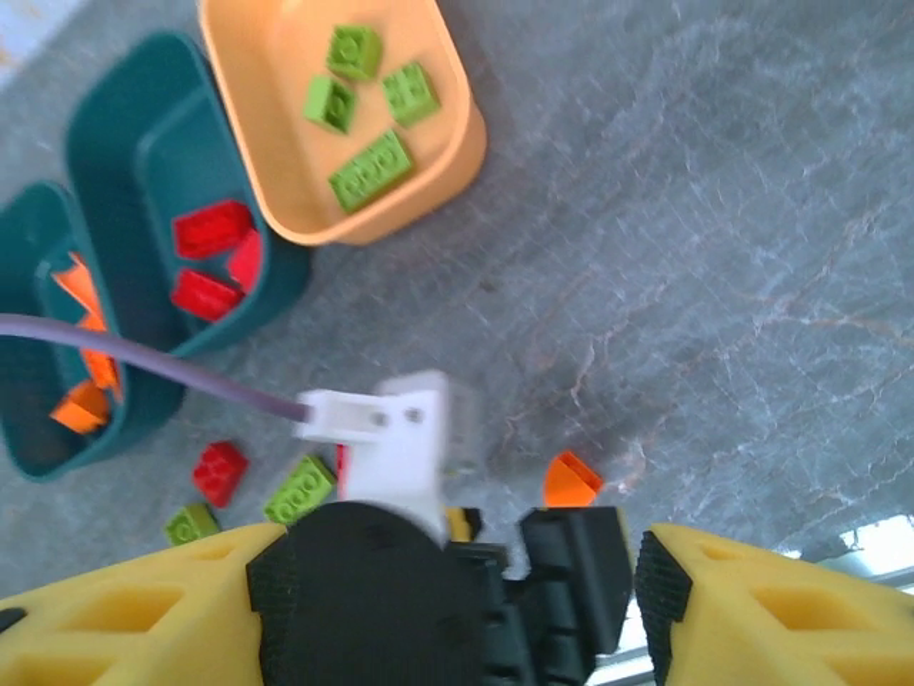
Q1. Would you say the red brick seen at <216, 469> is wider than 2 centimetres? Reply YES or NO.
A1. YES

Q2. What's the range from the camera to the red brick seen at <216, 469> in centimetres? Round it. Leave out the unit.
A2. 45

